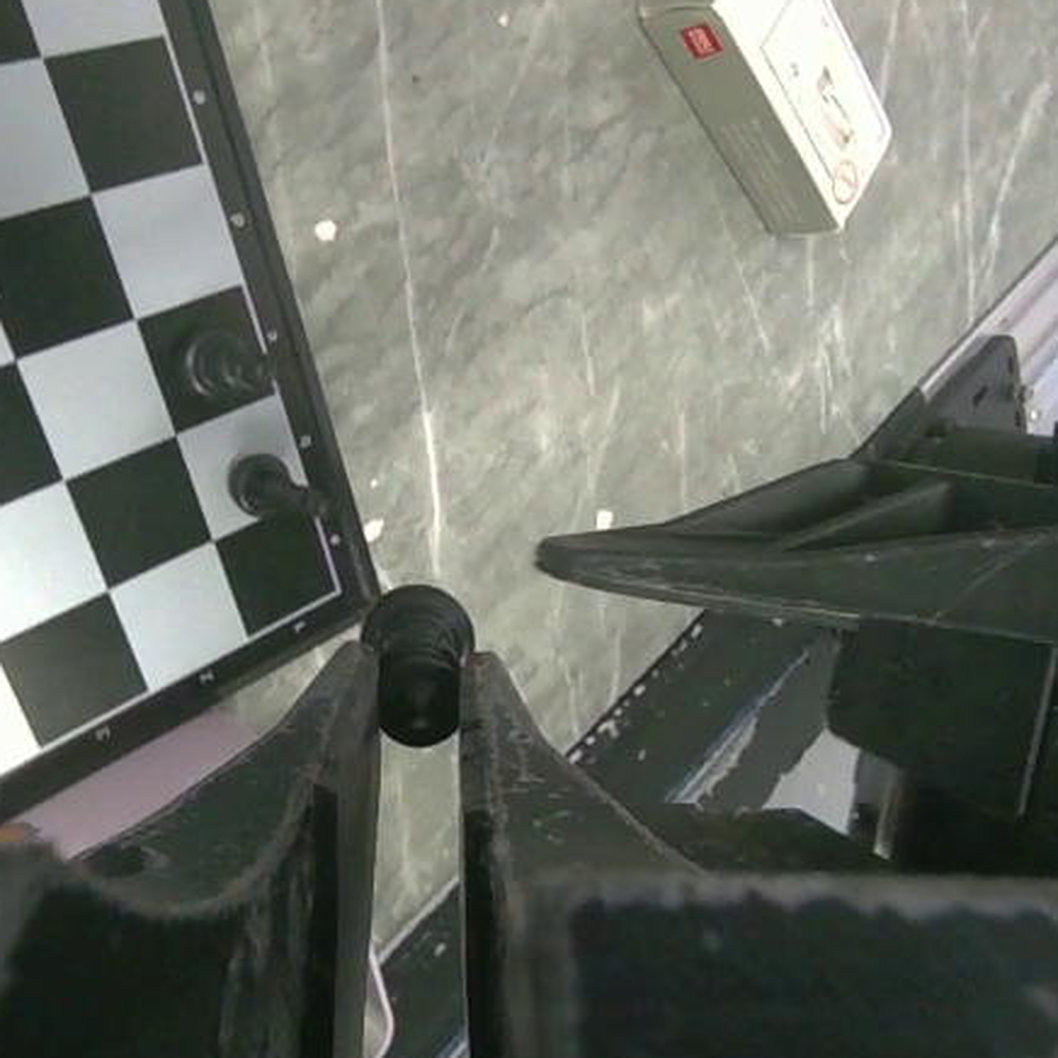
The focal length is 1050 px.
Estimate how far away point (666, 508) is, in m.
0.43
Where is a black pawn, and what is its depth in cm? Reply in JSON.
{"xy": [224, 362], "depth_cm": 28.0}
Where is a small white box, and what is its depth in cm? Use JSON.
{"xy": [738, 10], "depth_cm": 36.0}
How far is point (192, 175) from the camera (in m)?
0.27
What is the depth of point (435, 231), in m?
0.34
